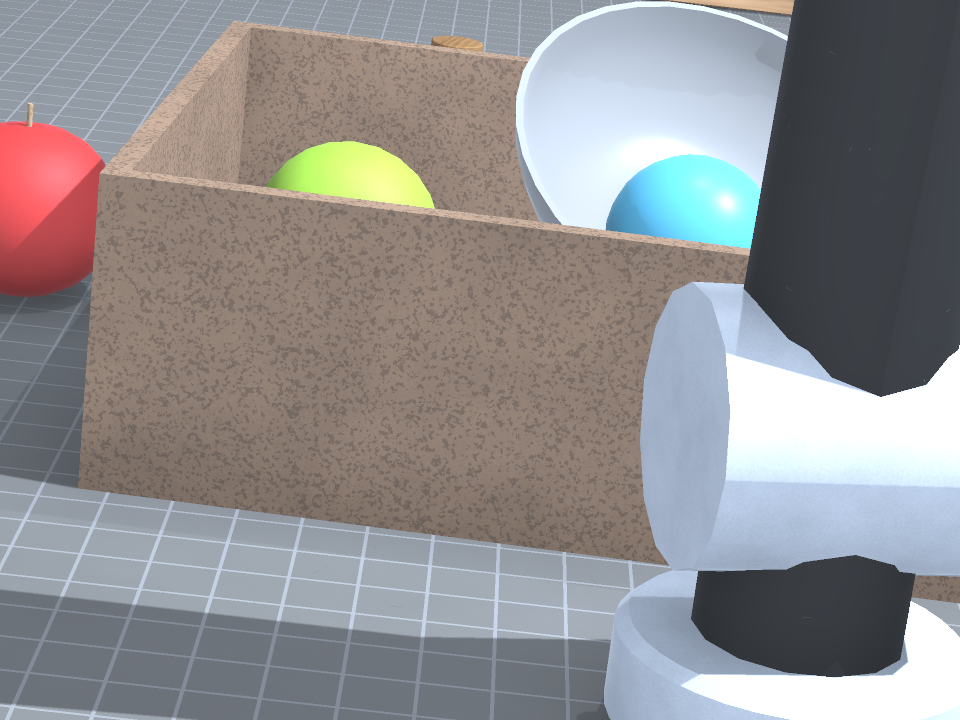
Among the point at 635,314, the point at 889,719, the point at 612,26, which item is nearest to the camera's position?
the point at 889,719

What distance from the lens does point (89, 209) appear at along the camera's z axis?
112.7cm

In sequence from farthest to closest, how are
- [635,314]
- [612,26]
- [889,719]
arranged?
[612,26]
[635,314]
[889,719]

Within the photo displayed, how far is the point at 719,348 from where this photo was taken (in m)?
0.746

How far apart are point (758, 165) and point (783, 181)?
338 mm

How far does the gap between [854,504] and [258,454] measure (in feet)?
0.877

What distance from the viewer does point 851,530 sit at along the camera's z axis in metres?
0.754

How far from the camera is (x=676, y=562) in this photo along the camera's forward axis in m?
0.777

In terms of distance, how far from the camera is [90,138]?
144.1 centimetres

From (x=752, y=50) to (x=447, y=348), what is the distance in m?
0.235

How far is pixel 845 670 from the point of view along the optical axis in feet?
2.552

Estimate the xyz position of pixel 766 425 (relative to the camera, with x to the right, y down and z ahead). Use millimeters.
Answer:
(82, 19, 737)

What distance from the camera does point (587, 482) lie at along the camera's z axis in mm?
931

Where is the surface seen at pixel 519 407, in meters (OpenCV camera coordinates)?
(0.014, 0.017, 0.924)

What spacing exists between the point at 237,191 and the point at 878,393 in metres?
0.267

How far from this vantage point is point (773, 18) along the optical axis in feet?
6.750

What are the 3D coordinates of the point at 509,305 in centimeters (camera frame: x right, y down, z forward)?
(1.0, -1.9, 91.3)

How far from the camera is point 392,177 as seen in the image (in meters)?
1.123

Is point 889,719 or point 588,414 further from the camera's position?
point 588,414

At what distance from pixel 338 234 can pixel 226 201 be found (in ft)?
0.135

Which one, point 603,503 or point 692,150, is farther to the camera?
point 692,150

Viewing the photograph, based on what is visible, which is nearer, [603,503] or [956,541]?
[956,541]

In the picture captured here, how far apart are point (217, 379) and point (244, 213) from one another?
0.207ft
